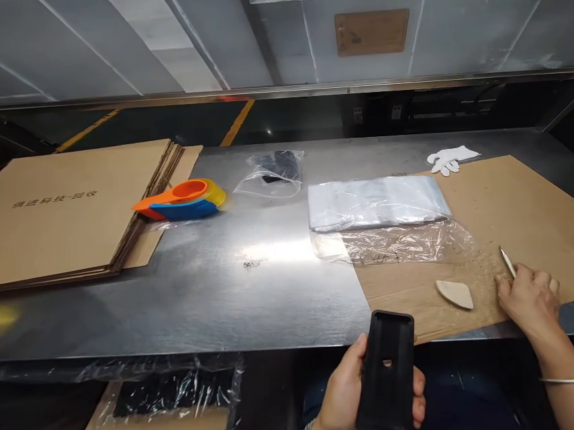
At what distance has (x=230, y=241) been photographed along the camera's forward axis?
20.47 inches

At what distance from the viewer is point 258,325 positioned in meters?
0.383

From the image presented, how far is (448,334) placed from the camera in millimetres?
276

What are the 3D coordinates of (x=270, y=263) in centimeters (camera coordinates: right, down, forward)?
(-3.0, 13.0, 45.0)

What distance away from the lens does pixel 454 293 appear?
0.291 metres

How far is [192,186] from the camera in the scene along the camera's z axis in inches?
23.70

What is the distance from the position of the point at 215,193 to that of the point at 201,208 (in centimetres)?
6.2

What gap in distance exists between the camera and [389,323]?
0.737ft

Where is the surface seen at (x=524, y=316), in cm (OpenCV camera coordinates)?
(31.7, 18.6, 21.0)

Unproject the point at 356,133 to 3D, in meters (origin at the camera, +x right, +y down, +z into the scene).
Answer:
(0.290, -0.457, 0.865)

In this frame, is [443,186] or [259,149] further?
[259,149]

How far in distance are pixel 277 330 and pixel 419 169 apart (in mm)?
565

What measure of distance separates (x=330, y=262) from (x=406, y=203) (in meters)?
0.229

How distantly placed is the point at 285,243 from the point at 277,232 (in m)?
0.040

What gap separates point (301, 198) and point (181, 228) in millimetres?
291

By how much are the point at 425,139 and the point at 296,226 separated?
0.523 metres

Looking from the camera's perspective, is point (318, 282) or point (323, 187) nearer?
point (318, 282)

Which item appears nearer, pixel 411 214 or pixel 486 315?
pixel 486 315

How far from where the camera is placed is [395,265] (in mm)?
363

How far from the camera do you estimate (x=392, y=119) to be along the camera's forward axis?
0.788m

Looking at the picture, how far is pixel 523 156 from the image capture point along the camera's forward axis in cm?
43.3
